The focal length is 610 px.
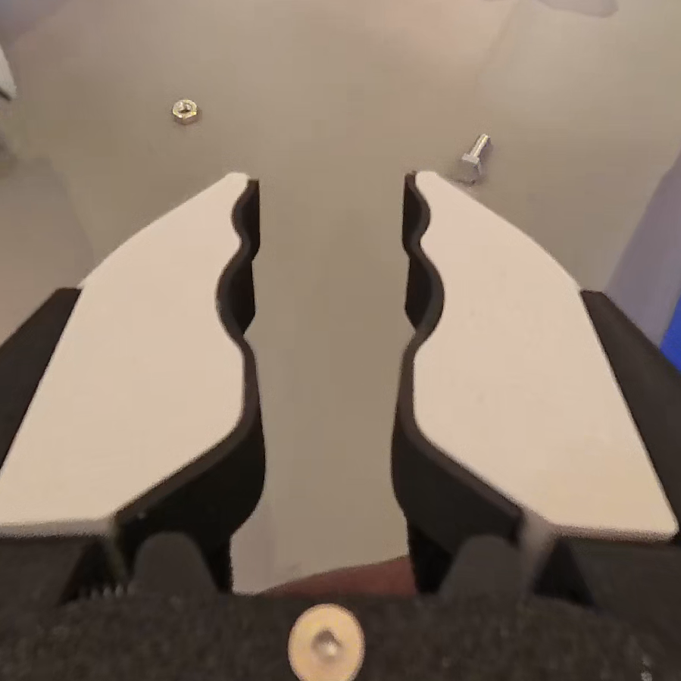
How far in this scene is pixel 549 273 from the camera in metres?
0.097

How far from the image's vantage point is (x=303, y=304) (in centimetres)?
28.1

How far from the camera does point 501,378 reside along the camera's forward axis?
0.265 ft

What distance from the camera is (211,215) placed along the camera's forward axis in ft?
0.350

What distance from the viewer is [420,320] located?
10.4cm
